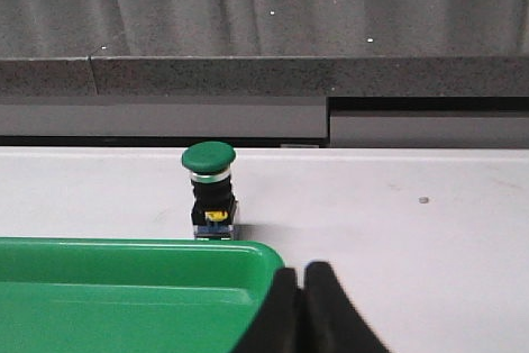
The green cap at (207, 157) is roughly 0.037 m across.
